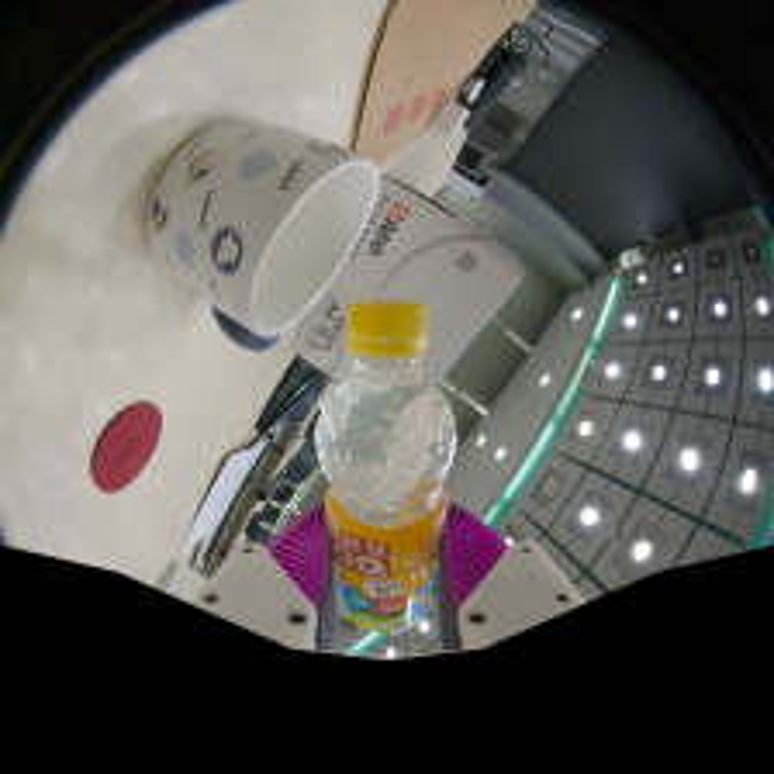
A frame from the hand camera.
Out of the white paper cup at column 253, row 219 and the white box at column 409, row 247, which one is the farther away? the white box
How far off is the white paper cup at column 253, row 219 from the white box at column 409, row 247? around 31.6 centimeters
